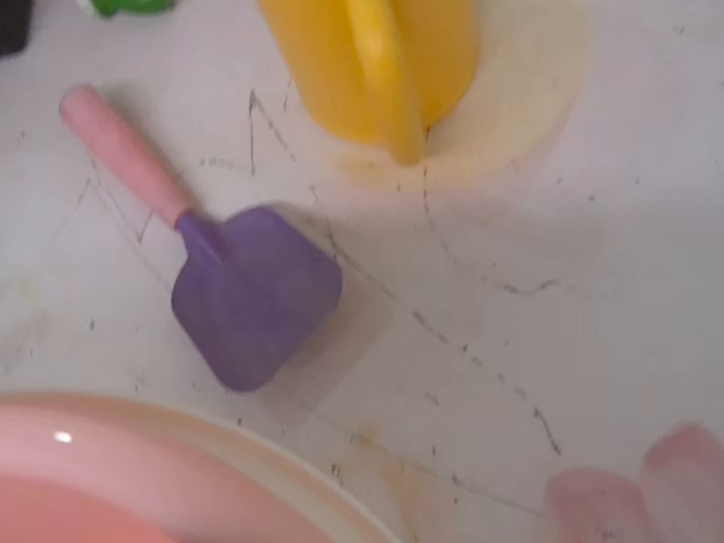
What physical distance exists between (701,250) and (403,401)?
135mm

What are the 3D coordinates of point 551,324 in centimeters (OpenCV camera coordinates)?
(7.8, 2.1, 28.8)

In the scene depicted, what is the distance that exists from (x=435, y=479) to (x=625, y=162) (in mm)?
155

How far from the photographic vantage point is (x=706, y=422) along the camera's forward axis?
0.26 metres

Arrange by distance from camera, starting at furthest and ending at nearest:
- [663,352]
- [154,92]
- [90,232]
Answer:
[154,92] > [90,232] > [663,352]

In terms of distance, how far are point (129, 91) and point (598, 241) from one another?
0.903 ft

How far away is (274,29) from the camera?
0.28 metres

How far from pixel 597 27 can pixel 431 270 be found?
13.8 cm

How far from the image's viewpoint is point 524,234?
30.5cm

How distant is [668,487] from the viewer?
10.16 inches

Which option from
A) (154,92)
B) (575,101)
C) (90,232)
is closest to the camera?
(575,101)

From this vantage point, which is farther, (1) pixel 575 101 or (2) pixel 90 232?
(2) pixel 90 232

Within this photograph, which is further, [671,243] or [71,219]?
[71,219]

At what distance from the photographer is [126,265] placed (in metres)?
0.34

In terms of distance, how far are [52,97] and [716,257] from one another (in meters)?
0.38

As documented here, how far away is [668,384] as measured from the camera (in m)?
0.27

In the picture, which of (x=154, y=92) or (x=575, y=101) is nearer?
(x=575, y=101)

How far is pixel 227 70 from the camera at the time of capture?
37.7 centimetres

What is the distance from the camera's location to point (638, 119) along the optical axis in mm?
313

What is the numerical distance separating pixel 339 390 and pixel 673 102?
0.19 metres

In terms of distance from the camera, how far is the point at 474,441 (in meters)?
0.28

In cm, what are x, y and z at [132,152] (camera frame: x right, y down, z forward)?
(-12.5, -6.0, 34.3)

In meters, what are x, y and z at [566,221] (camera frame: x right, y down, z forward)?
(0.089, -0.020, 0.303)
